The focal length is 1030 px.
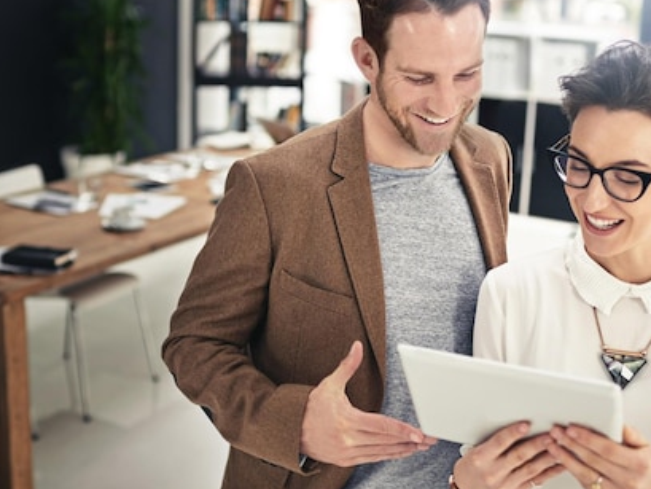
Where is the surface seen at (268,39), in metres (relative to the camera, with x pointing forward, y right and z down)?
(8.16, -0.45, -1.63)

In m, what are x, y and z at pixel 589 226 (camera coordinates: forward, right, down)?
(1.46, 0.37, -0.02)

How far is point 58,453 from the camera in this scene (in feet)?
13.8

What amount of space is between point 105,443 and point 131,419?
24 cm

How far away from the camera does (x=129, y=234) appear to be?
4.22m

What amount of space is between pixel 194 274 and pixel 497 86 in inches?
244

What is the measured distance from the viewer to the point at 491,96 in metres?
7.46

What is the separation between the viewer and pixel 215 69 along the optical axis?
8.35 meters

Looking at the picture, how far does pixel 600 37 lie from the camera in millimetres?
7811

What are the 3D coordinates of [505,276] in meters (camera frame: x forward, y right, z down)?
(1.56, 0.27, 0.05)

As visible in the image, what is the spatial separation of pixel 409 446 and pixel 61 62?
5835 mm

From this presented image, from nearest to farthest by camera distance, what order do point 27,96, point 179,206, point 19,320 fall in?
point 19,320 < point 179,206 < point 27,96

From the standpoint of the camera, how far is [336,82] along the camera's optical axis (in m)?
8.57

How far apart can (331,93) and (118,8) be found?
89.9 inches

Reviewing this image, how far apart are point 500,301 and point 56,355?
13.1 feet

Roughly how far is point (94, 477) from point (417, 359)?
3.01 metres

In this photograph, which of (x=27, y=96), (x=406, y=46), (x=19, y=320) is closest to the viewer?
(x=406, y=46)

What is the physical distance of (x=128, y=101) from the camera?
716 centimetres

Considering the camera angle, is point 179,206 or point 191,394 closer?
point 191,394

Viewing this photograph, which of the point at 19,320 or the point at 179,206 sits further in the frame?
the point at 179,206

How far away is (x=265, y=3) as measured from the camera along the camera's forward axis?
25.9 feet

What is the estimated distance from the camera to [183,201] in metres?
4.76

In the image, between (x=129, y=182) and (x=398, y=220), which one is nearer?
(x=398, y=220)
